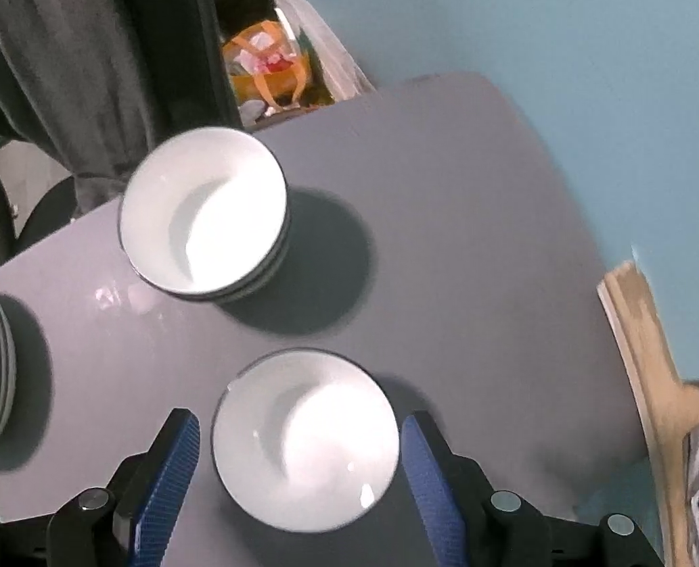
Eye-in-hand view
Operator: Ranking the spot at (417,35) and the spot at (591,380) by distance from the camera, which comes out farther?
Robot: The spot at (417,35).
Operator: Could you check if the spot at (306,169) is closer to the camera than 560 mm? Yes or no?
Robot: Yes.
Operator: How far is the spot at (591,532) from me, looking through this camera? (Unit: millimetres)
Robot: 68 mm.
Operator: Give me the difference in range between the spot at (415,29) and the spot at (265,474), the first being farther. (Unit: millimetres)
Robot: 186 mm.
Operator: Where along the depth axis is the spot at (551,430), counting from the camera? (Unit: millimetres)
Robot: 281 mm.
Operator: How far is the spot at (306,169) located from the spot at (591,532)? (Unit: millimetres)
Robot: 310 mm.
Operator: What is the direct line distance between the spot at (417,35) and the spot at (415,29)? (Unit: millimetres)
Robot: 8 mm.
